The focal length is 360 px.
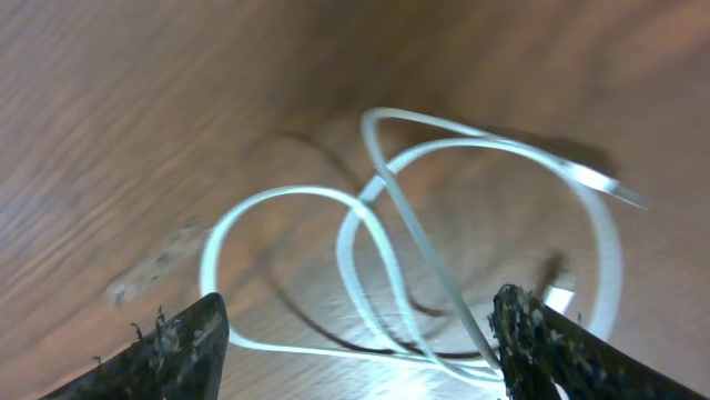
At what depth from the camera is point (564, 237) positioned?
0.155m

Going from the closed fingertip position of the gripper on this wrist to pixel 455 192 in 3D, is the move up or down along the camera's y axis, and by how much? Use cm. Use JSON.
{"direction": "up", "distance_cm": 3.7}

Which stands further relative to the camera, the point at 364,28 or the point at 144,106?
the point at 144,106

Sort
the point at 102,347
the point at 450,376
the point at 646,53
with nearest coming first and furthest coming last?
the point at 646,53, the point at 450,376, the point at 102,347

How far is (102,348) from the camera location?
20.9 cm

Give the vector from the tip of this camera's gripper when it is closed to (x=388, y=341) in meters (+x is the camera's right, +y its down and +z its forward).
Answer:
(0.018, 0.035, 0.081)

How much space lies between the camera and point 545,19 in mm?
145

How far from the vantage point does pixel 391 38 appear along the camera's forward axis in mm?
157

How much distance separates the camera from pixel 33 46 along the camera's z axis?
19.2 cm

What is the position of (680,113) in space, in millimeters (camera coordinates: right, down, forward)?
(130, -33, 141)

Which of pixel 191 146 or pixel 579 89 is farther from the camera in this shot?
pixel 191 146

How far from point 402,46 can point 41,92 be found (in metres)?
0.195

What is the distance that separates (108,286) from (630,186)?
0.265m

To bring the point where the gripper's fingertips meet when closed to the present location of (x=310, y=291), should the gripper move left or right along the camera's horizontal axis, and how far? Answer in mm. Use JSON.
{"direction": "left", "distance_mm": 21}

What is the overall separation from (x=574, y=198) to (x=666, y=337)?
71mm

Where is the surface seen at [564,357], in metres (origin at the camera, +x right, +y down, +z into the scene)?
(0.040, 0.030, 0.067)

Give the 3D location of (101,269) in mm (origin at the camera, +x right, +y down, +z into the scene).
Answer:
(-142, 40, 202)

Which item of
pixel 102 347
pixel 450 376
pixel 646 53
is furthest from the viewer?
pixel 102 347

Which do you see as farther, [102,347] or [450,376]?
[102,347]

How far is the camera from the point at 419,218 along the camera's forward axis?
0.165m

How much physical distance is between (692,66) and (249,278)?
0.694ft

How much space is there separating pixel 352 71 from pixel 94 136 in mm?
143

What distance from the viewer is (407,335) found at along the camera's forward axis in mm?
173

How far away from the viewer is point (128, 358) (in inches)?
2.39

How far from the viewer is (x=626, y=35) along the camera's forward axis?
0.462ft

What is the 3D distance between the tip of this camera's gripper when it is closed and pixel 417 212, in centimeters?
8.2

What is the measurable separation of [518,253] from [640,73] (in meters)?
0.086
